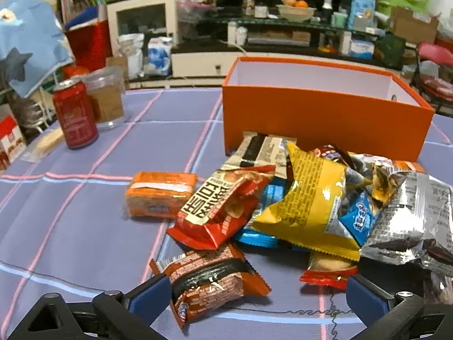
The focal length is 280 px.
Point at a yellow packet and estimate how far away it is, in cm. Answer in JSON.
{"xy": [310, 204], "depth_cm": 21.8}
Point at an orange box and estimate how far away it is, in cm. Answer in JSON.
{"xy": [325, 115], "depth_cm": 33.2}
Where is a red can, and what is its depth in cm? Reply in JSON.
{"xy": [74, 114], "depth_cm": 36.8}
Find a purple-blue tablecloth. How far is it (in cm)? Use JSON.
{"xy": [66, 216], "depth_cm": 29.1}
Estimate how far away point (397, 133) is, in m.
0.342
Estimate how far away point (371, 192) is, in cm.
27.0
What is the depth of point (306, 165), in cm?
23.8
